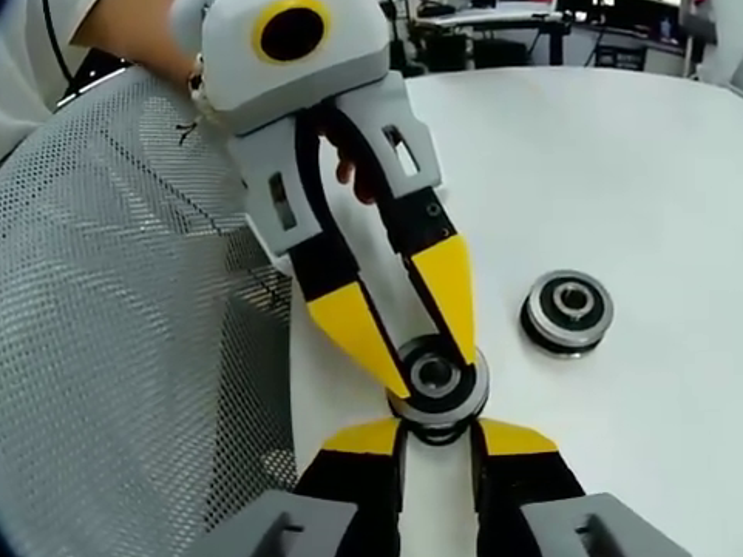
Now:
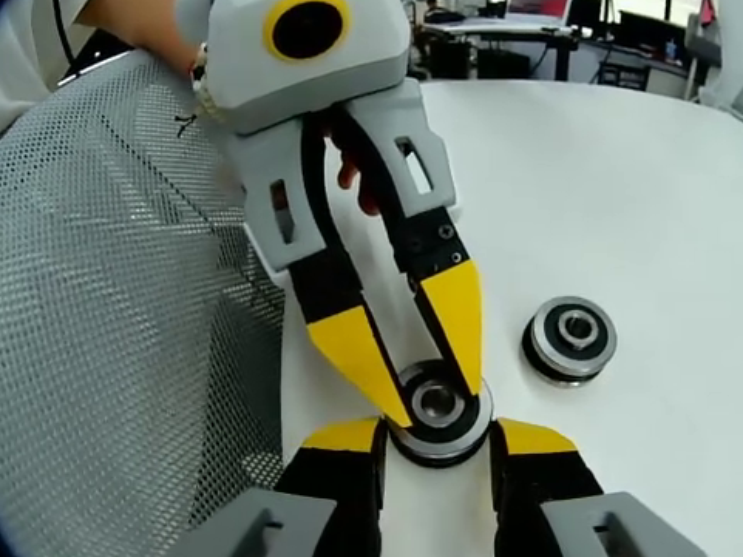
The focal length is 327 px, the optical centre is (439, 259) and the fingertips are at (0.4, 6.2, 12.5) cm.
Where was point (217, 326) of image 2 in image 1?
[227, 321]
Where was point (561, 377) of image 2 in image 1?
[559, 348]
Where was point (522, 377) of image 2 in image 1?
[521, 350]
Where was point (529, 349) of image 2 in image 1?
[526, 323]
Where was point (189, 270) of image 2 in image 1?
[198, 270]
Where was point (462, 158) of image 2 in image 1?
[457, 145]
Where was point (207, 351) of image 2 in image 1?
[219, 345]
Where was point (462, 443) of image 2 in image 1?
[460, 412]
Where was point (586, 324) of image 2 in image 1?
[581, 296]
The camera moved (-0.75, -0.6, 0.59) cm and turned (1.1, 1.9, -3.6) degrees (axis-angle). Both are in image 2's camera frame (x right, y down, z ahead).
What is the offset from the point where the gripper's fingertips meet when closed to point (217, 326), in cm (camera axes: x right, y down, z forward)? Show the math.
Match in image 1: (227, 321)
Lens distortion: too large to triangulate
Depth ≈ 14.8 cm
Right of the camera ≈ -12.3 cm
Down from the camera ≈ 3.7 cm
From the fingertips = (right, down, depth) − fingertips = (-12.3, 3.7, 14.8) − (0.4, 6.2, 12.5) = (-12.7, -2.5, 2.3) cm
Between the fingers? no
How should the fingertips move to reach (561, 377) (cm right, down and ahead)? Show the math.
Match in image 1: (559, 348)
Lens distortion: too large to triangulate
Depth ≈ 13.1 cm
Right of the camera ≈ 5.4 cm
Down from the camera ≈ 5.2 cm
From the fingertips = (right, down, depth) − fingertips = (5.4, 5.2, 13.1) − (0.4, 6.2, 12.5) = (5.0, -1.0, 0.6) cm
Between the fingers? maybe
